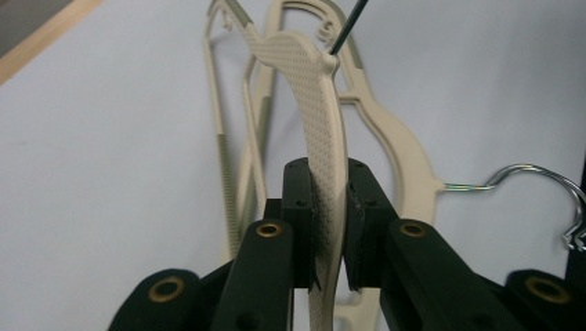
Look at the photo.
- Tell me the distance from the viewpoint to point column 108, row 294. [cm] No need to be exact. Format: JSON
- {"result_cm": 19}
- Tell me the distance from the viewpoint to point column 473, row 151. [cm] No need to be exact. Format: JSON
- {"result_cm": 20}
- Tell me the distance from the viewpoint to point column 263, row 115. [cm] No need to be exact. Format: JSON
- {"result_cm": 23}
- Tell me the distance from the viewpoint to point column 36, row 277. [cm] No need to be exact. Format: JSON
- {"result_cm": 20}
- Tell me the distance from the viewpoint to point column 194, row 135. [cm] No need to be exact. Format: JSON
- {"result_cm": 24}
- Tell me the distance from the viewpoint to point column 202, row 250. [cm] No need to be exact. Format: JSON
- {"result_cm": 19}
